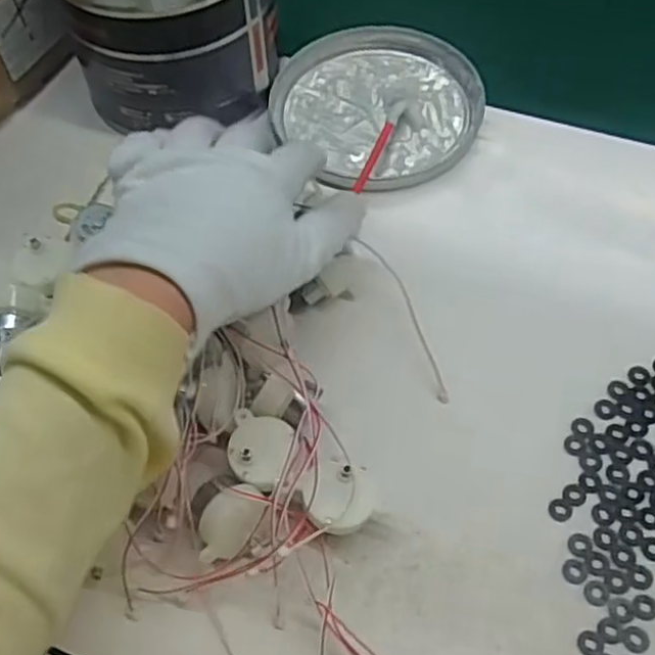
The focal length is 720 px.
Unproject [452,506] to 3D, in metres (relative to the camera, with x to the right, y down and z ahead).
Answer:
(0.057, 0.083, 0.329)

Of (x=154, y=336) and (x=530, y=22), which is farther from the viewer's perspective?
(x=530, y=22)

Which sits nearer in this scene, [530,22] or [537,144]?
[537,144]

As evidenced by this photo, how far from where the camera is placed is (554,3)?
95.7 cm

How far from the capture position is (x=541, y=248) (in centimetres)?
40.3

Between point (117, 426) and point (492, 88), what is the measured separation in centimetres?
93.5

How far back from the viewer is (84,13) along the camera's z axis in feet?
1.36

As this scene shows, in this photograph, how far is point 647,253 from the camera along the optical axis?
0.40m

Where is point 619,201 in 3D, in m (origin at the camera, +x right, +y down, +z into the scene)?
(0.165, -0.070, 0.419)

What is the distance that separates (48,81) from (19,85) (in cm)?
2.2

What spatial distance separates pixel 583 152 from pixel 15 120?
14.06 inches

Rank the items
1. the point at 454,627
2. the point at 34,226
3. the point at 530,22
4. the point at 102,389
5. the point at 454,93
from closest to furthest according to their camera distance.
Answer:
1. the point at 102,389
2. the point at 454,627
3. the point at 34,226
4. the point at 454,93
5. the point at 530,22

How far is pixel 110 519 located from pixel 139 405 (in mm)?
53

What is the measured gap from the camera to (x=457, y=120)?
0.46 m

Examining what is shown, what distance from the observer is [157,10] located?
408 mm

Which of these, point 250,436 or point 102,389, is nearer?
point 102,389

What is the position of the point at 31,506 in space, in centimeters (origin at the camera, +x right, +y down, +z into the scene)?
(-9.9, 6.0, 23.3)

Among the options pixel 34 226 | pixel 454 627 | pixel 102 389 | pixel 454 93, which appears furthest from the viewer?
pixel 454 93

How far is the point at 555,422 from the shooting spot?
34.9 cm

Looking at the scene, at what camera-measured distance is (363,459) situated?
34.1cm

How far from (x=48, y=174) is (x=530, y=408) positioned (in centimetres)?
31.7

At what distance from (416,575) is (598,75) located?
83.7 centimetres

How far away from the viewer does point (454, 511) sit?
32.7 centimetres
